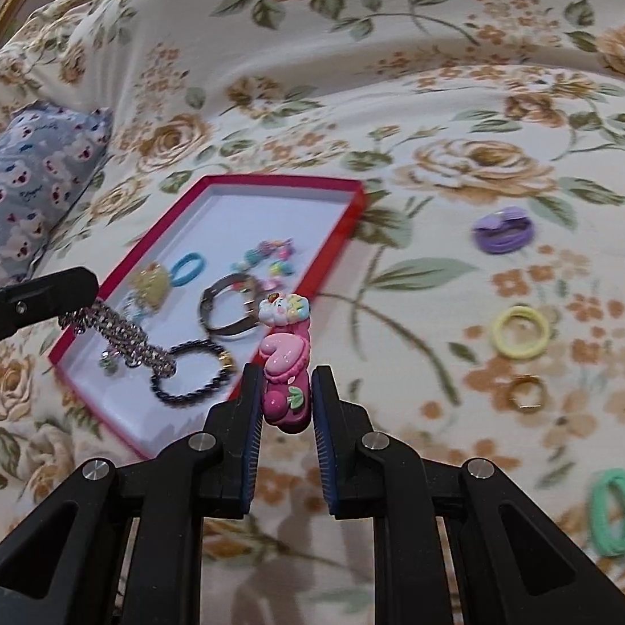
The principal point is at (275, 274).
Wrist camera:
Where would the pink cartoon hair clip be in the camera's coordinate system (x right, y down, z forward)? Give x, y, z in millimetres.
[1, 23, 125]
